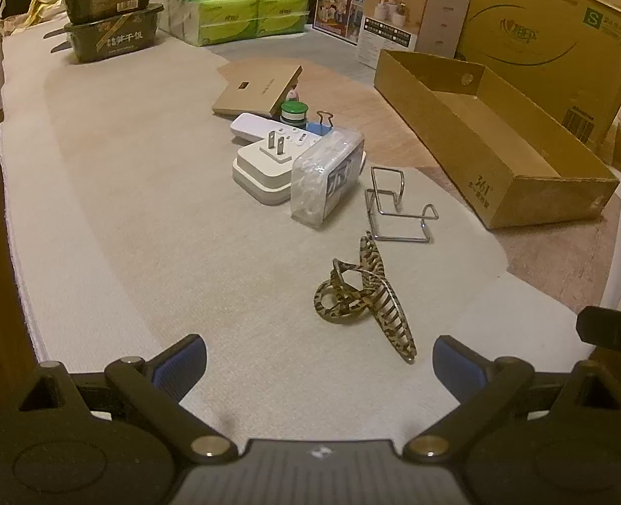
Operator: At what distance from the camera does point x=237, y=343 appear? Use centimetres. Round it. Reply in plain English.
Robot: The range from the camera to point x=237, y=343 is 23 cm.
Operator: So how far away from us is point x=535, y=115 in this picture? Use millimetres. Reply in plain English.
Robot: From the lens, point x=535, y=115 is about 465 mm away.
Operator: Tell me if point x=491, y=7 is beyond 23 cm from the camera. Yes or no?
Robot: yes
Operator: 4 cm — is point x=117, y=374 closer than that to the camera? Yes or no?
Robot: no
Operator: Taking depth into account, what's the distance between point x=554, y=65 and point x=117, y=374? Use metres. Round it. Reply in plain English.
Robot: Measured in 3D, the distance from point x=554, y=65 to point x=117, y=374 is 0.68 m.
